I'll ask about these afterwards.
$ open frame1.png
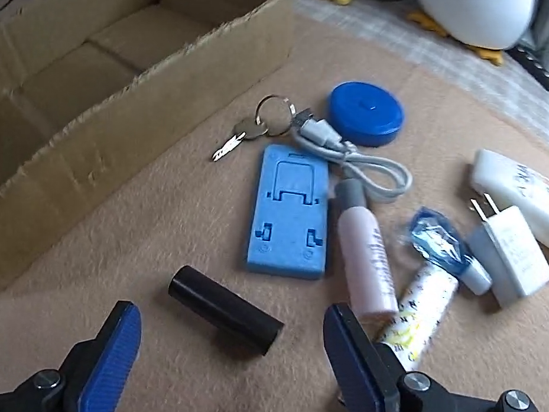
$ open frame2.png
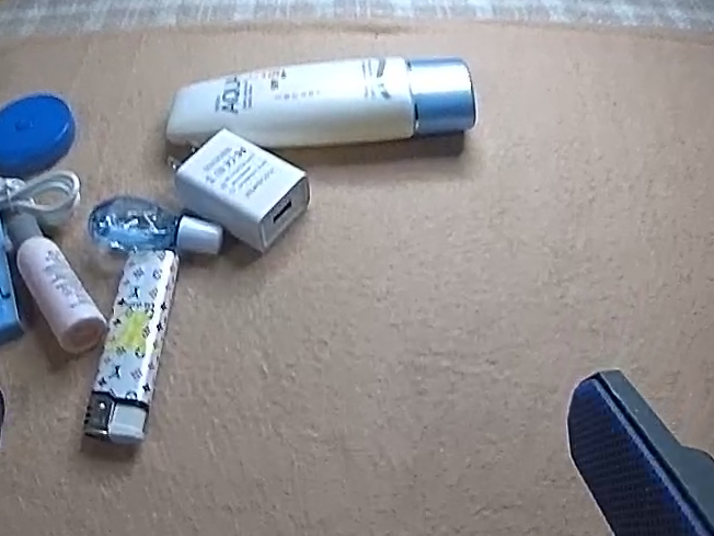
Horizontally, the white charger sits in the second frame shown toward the left.
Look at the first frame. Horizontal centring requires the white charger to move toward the left.
